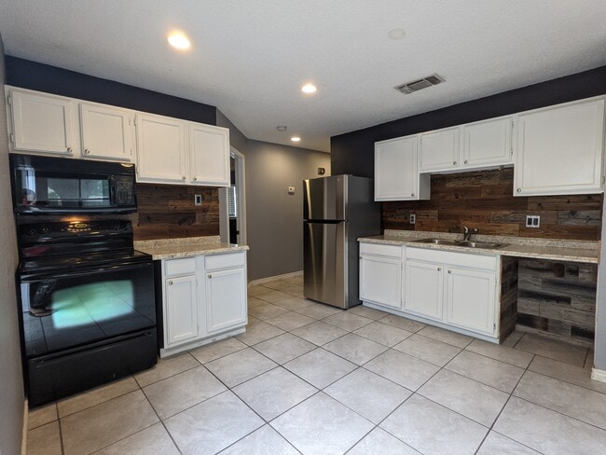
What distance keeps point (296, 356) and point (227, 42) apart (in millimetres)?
2499

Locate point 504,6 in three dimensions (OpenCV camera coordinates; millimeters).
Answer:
(1177, -1286, 1725)

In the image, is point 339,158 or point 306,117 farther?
point 339,158

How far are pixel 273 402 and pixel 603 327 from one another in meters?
2.40

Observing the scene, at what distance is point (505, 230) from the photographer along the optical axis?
10.1ft

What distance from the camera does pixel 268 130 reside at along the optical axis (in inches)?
168

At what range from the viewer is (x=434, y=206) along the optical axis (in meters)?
3.64

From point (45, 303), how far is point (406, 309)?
322 cm

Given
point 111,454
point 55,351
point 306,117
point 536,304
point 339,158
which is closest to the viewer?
point 111,454

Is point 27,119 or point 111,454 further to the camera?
point 27,119

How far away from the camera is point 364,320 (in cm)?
339

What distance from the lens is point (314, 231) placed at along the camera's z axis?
3.96 m

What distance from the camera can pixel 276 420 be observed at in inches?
70.4

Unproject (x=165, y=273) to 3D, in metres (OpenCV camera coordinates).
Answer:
(-1.14, 0.38, 2.45)

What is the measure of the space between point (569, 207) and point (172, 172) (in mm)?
3640

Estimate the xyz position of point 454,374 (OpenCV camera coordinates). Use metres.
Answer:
(1.16, 1.13, 2.27)

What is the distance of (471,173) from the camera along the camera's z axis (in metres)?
3.31

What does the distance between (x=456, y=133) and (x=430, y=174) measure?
60 cm

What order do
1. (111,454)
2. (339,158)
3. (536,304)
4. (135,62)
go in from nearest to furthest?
(111,454), (135,62), (536,304), (339,158)

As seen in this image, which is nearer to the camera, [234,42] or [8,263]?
[8,263]

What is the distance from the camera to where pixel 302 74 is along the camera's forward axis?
8.36 feet

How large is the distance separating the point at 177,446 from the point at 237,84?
2.75 metres

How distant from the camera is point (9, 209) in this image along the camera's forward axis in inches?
72.5
